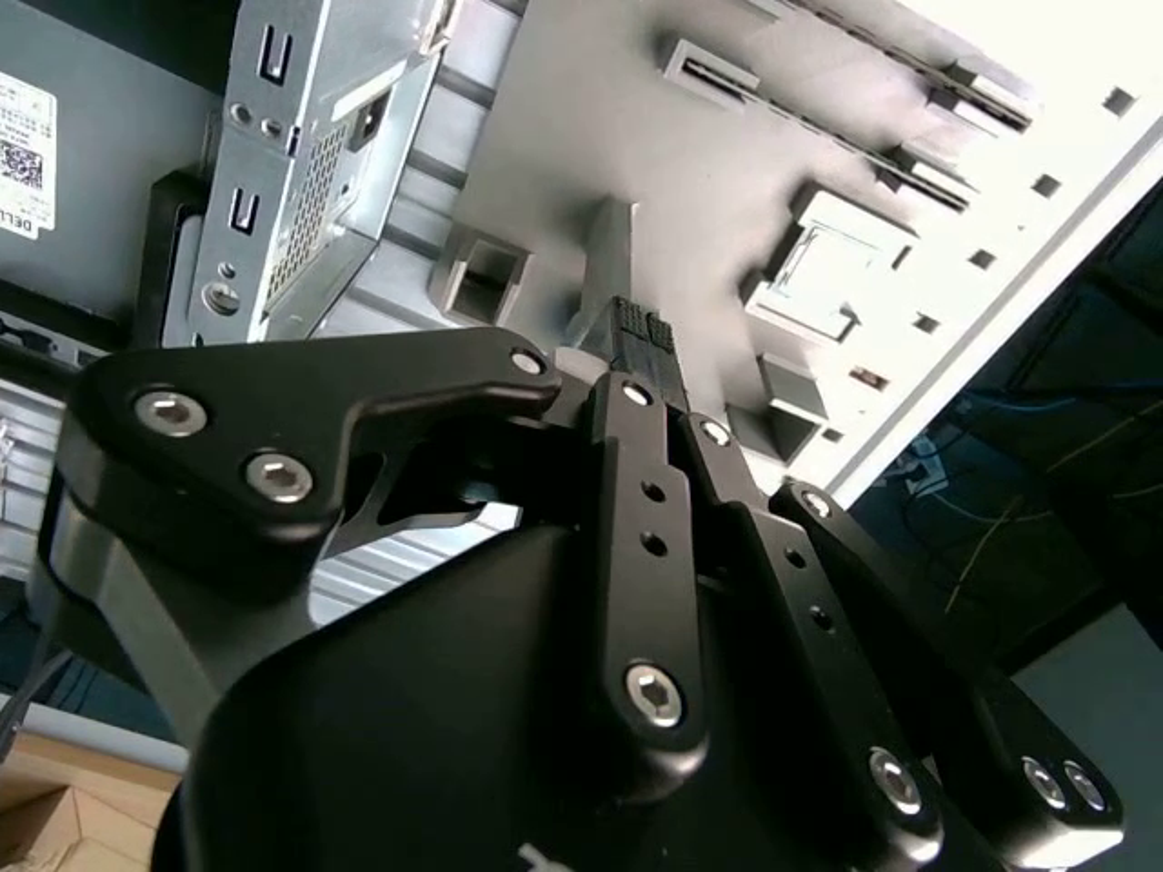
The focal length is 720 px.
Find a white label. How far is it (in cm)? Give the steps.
Location: (29, 118)
Endpoints: (28, 86), (28, 237)
Size in pixels = 237 - 86 = 151 px
Physical size ≈ 4.0 cm
Distance from the camera = focal length * physical size / size in pixels = 720 * 4.0 / 151 = 19.1 cm
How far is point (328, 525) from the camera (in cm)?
7.3
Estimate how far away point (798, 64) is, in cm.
29.8
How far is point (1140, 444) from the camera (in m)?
1.377
